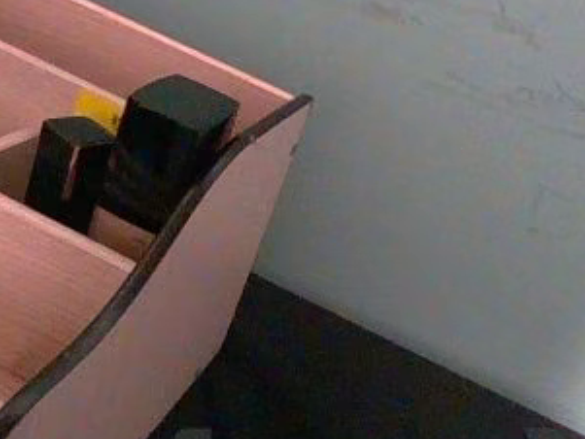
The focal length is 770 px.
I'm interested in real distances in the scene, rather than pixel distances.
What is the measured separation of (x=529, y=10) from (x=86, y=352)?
0.880ft

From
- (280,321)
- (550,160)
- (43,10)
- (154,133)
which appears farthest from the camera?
(280,321)

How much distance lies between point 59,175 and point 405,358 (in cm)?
23.6

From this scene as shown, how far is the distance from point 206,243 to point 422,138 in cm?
17.5

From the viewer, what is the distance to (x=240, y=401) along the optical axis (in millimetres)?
352

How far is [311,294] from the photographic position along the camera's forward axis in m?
0.457

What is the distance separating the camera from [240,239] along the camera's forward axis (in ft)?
1.019

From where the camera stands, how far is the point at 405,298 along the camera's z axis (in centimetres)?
43.8

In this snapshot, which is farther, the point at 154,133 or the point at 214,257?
the point at 214,257

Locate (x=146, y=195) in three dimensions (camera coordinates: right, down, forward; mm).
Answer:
(-46, -8, 245)

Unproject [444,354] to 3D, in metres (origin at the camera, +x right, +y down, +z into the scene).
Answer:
(0.088, 0.079, 0.442)

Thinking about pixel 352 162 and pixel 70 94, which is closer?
pixel 70 94

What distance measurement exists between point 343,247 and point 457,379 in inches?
3.85

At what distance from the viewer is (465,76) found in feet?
1.258

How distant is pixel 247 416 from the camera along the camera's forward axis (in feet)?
1.130

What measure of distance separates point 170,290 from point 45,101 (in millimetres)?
96

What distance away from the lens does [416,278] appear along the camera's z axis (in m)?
0.431

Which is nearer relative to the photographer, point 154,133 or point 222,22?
point 154,133

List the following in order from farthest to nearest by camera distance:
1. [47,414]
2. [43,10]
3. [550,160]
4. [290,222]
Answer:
[290,222] → [550,160] → [43,10] → [47,414]

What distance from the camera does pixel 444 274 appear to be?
42.5 cm

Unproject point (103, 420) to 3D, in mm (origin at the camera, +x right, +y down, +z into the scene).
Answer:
(-60, 64, 247)

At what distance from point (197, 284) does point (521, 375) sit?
0.765 feet

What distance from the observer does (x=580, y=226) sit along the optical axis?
0.391 meters
